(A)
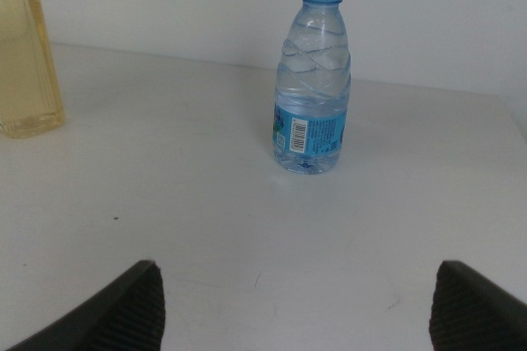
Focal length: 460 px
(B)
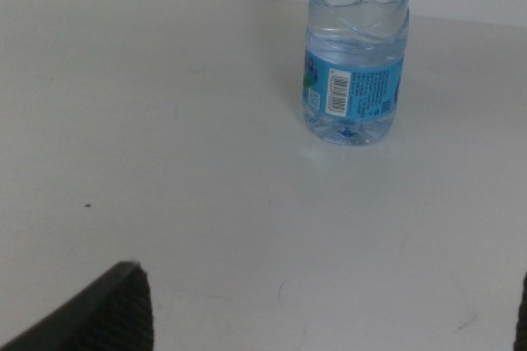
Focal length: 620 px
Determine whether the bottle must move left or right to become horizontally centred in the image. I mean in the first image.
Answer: right
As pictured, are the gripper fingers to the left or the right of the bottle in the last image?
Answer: left
